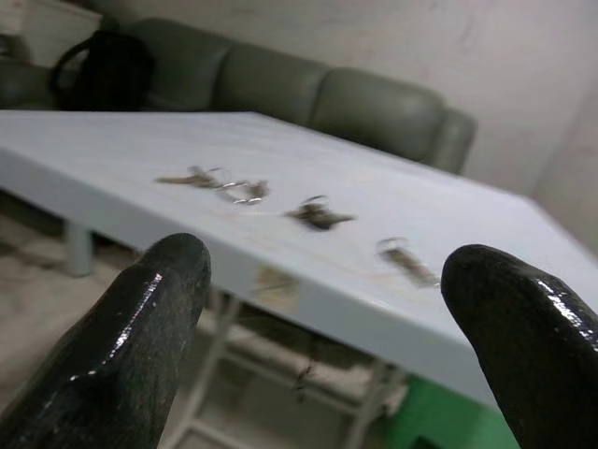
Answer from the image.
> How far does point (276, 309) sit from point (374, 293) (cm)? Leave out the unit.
7.4
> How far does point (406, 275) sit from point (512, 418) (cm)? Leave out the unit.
24.8
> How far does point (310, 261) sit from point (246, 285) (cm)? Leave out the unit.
5.3
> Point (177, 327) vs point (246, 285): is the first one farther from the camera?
No.
